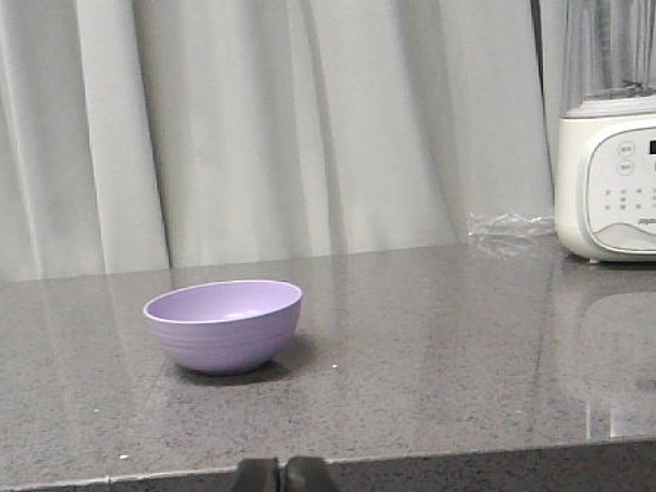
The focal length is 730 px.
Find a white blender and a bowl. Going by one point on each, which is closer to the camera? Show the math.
White blender: at (655, 182), depth ≈ 76.0 cm
Bowl: at (217, 326), depth ≈ 54.7 cm
Depths: 54.7 < 76.0
Answer: bowl
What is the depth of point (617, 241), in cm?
79.5
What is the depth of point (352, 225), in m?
1.056
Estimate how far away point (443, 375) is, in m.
0.559
